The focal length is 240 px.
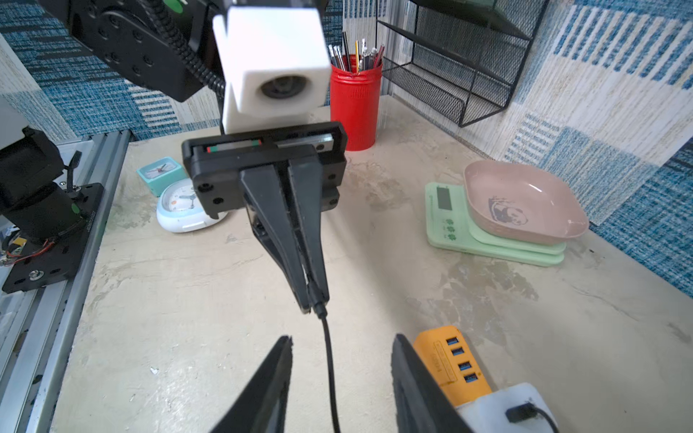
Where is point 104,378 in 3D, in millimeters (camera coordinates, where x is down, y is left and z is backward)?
(158, 247, -251)

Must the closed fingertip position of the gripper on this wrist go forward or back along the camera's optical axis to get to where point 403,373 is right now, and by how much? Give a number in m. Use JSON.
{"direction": "back", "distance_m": 0.017}

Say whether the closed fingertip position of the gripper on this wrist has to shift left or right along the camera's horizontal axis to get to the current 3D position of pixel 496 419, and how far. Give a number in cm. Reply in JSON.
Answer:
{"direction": "right", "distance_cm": 10.6}

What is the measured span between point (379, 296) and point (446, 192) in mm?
216

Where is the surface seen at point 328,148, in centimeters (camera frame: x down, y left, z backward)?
(-4.7, 1.0, -18.5)

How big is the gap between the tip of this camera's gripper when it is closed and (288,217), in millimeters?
77

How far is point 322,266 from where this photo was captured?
0.145 m

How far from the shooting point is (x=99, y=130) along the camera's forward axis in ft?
1.906

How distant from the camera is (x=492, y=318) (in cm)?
29.7

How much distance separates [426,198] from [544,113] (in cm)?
27.3

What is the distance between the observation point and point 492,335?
0.933 feet

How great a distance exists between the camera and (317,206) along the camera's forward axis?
0.153 m

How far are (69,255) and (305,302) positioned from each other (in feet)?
1.369

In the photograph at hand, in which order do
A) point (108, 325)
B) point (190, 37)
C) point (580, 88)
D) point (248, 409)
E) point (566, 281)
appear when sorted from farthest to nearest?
1. point (580, 88)
2. point (566, 281)
3. point (108, 325)
4. point (190, 37)
5. point (248, 409)

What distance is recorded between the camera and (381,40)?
0.721m

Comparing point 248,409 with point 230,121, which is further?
point 230,121

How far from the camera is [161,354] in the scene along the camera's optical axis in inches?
10.48

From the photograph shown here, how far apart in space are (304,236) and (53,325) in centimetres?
36.5

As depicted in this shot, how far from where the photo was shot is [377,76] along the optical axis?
1.531 ft

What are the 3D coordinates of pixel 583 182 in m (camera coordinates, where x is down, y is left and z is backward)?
(-0.052, -0.413, -0.416)

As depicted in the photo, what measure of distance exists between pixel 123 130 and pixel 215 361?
627mm

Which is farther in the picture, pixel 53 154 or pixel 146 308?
pixel 53 154

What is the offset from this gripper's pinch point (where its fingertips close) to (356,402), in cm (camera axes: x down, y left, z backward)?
(12.2, -1.3, -14.4)

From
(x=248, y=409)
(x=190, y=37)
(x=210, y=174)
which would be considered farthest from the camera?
(x=190, y=37)

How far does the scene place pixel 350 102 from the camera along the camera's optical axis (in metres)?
0.482

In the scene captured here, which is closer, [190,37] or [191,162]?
[191,162]

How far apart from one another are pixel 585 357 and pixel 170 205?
1.875ft
